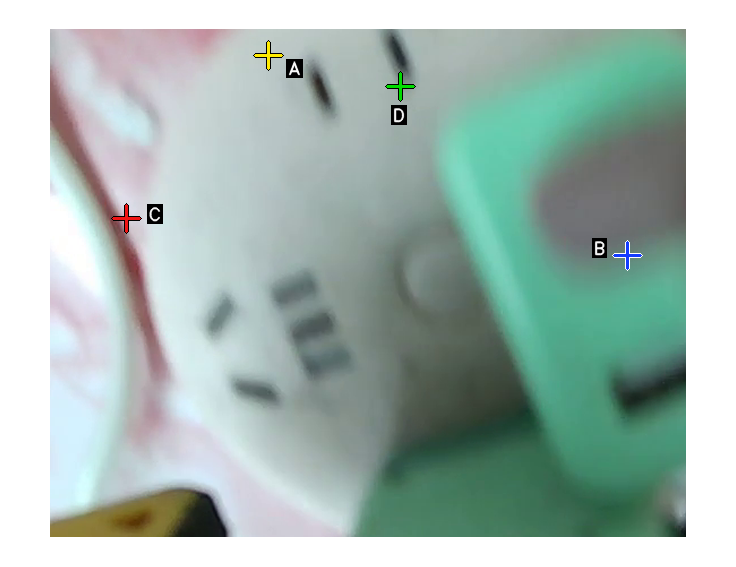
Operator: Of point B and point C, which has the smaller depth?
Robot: Point B.
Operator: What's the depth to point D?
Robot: Roughly 107 millimetres.
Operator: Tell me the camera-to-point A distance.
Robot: Roughly 110 millimetres.
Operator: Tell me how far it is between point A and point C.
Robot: Roughly 61 millimetres.
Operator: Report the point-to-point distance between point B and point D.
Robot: Roughly 49 millimetres.
